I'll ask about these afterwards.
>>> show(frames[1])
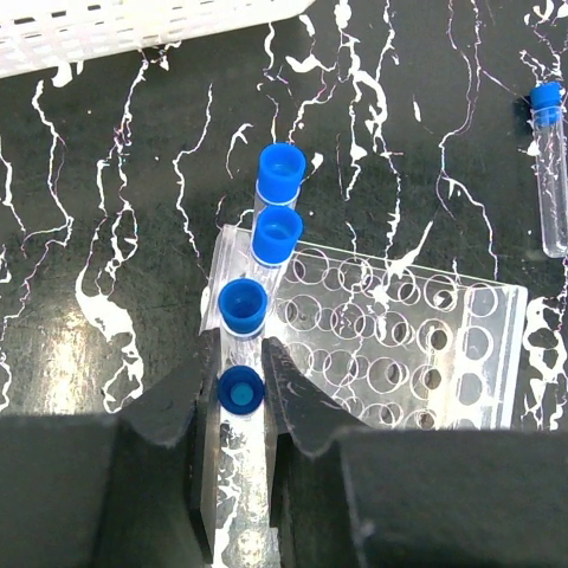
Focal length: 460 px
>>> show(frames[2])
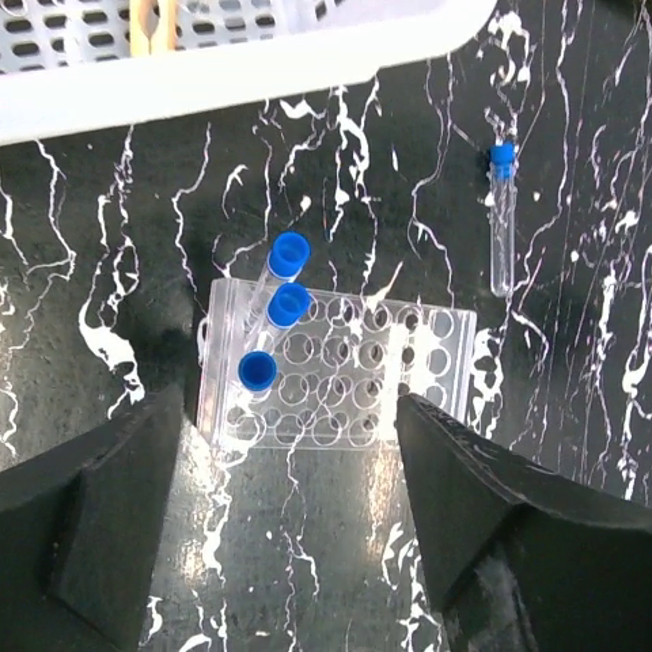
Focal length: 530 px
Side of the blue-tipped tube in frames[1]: right.
